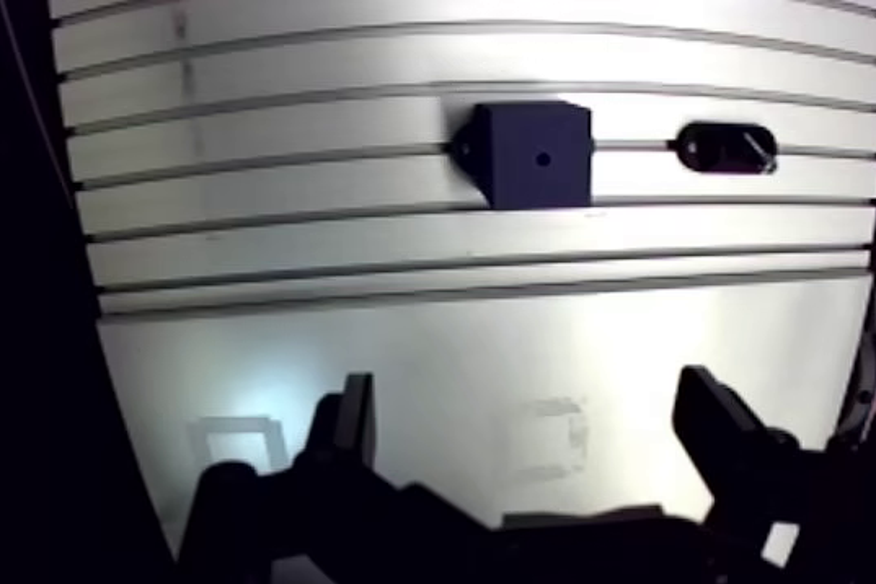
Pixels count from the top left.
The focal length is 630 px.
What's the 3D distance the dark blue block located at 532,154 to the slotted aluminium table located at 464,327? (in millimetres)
177 mm
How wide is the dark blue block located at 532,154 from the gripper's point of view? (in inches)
3.1 in
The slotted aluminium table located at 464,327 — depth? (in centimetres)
55.1 cm
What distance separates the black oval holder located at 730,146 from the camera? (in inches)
18.9 in
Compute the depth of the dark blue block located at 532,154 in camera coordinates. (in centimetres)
43.3 cm
